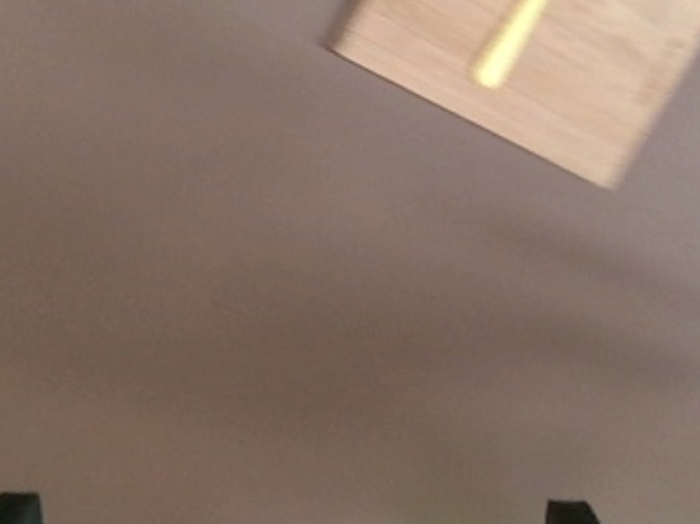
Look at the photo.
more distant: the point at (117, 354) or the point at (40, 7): the point at (117, 354)
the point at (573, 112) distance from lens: 775 mm
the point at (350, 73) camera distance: 684 mm
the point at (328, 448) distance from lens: 863 mm
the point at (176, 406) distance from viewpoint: 767 mm
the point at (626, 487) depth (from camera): 1099 mm
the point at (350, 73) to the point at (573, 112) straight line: 225 mm
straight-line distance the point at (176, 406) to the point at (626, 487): 628 mm
